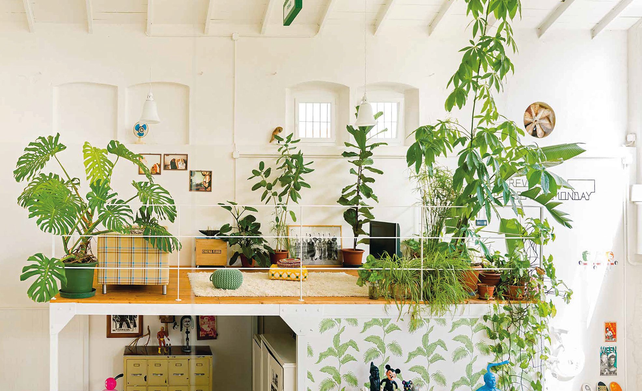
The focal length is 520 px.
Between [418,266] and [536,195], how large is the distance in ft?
3.77

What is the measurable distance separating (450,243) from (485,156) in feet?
2.63

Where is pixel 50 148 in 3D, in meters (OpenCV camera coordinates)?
(-2.39, -0.42, 4.64)

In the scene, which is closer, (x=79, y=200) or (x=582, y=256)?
(x=79, y=200)

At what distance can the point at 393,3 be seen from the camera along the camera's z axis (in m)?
5.62

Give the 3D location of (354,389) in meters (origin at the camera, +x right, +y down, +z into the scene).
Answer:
(0.26, 1.51, 4.10)

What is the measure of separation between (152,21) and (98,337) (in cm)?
364

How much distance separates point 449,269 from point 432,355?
27.3 inches

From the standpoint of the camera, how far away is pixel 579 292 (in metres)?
6.22

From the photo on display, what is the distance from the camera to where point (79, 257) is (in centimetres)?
431

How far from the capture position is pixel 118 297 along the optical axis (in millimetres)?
4270

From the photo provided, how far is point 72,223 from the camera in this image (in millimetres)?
3980

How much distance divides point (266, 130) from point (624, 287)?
463 centimetres

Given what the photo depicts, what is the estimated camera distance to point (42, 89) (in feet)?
19.2

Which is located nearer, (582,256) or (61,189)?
(61,189)

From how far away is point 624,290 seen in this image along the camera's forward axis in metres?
6.22

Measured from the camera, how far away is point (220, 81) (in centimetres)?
611

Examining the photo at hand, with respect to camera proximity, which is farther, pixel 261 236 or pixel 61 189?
pixel 261 236

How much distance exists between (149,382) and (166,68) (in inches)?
137

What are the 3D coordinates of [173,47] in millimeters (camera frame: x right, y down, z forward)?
(-1707, -1718, 6074)

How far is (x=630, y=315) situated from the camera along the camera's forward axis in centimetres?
618
